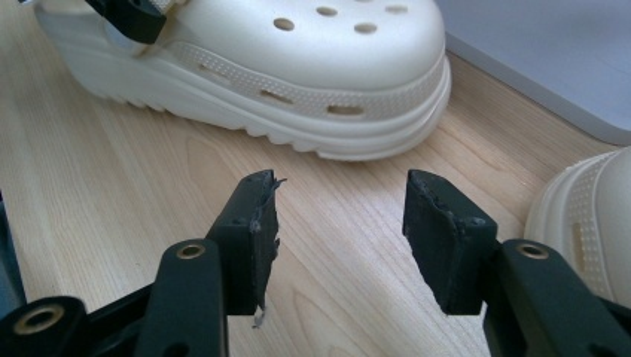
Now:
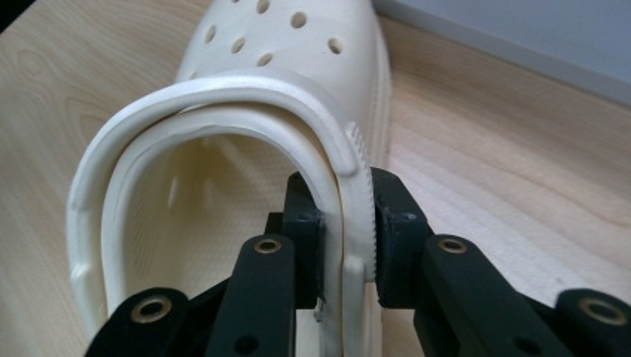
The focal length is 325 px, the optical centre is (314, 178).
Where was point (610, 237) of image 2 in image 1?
[487, 174]
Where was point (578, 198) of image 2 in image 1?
[473, 147]
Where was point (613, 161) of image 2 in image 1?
[504, 128]
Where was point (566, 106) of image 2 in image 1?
[484, 88]
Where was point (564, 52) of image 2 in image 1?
[489, 50]
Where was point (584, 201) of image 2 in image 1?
[477, 150]
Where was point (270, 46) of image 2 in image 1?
out of view
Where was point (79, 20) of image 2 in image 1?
out of view
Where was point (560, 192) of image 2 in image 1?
[463, 142]
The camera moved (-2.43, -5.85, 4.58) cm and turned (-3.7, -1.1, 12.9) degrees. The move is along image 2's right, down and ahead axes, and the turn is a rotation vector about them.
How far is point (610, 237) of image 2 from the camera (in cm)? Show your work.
In image 1: (487, 174)
Lens distortion: small
Without the rotation = (487, 174) rotated by (3.7, 1.1, -12.9) degrees = (489, 113)
Disparity in y = 113 - 237 = -124 px
Pixels from centre = 113 - 178 = -65 px
Depth = (focal length × move down - pixels from centre × move ahead) / disparity = (325 × (-5.85) - (-65) × 4.58) / (-124) = (-1901.25 - (-297.7)) / (-124) = -1603.55 / (-124) = 12.9 cm
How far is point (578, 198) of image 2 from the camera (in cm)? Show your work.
In image 1: (473, 147)
Lens distortion: small
Without the rotation = (473, 147) rotated by (3.7, 1.1, -12.9) degrees = (469, 89)
Disparity in x = 469 - 578 = -109 px
Pixels from centre = 469 - 314 = 155 px
Depth = (focal length × move right - pixels from centre × move ahead) / disparity = (325 × (-2.43) - 155 × 4.58) / (-109) = (-789.75 - 709.9) / (-109) = -1499.65 / (-109) = 13.8 cm
